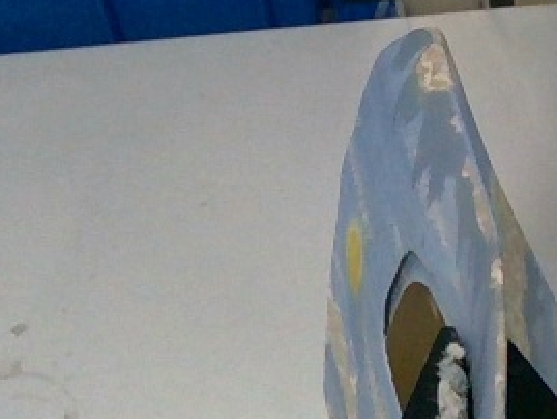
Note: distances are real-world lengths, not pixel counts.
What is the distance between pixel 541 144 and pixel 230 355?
0.488 ft

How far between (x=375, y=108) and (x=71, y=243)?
0.240 meters

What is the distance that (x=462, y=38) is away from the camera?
1.282 feet

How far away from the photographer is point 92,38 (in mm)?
534

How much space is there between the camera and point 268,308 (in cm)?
30.8

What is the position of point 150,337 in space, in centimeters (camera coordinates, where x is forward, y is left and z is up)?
(31.3, 4.6, -4.6)

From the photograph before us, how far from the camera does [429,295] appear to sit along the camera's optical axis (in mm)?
110

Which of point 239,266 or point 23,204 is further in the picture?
point 23,204

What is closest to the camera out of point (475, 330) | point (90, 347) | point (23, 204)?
point (475, 330)

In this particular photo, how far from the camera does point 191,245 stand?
341 mm

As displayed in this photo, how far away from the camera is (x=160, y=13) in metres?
0.515

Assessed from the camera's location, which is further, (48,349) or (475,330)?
(48,349)

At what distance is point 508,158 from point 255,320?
11.9cm

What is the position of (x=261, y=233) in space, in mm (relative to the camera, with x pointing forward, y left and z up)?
(336, 6, -9)

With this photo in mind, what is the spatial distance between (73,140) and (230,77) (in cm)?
8.0

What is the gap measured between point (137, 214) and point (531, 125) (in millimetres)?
170

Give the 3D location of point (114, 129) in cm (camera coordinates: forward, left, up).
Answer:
(40.9, 7.7, 3.8)

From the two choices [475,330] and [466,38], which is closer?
[475,330]

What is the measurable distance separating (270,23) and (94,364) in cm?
25.6

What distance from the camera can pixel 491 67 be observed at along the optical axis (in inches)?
14.70

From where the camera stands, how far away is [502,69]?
0.370 meters

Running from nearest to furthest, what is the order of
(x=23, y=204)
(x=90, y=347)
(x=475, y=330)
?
(x=475, y=330)
(x=90, y=347)
(x=23, y=204)

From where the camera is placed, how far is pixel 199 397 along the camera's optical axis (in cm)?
28.9
